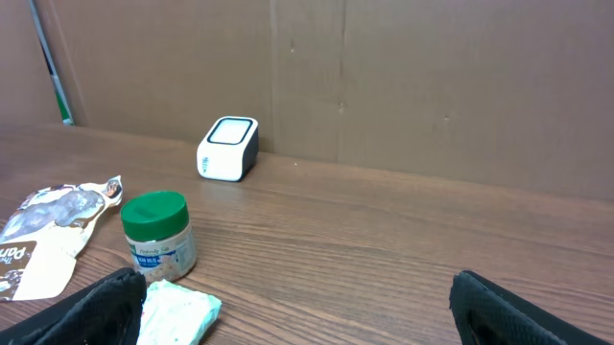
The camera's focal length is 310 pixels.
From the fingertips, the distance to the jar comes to 10.7 inches.
